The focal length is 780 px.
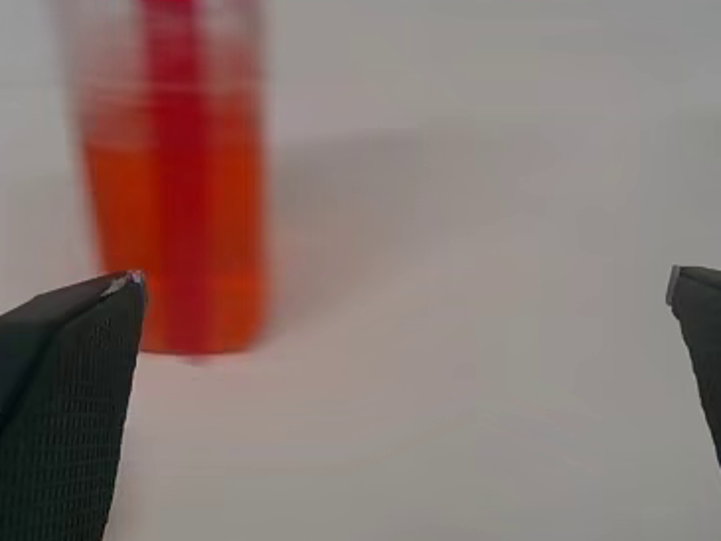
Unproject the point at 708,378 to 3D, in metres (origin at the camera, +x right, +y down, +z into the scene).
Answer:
(0.042, 0.013, 0.096)

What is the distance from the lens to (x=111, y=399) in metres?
0.090

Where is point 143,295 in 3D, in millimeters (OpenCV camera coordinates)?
(-29, 3, 105)

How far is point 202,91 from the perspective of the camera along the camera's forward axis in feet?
0.519

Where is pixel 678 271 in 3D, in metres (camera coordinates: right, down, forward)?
(0.042, 0.000, 0.104)

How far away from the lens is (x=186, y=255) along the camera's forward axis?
0.186m

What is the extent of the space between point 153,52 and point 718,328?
11.3cm

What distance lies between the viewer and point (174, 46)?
151 millimetres

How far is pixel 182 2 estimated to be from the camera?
0.145m

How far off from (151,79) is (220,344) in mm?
79

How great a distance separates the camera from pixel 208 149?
0.167 m

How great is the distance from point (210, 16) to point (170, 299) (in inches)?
2.98

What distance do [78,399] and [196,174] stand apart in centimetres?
9.9

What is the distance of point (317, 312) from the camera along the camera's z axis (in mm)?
224

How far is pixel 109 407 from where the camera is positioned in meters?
0.089

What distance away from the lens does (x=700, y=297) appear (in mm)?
98
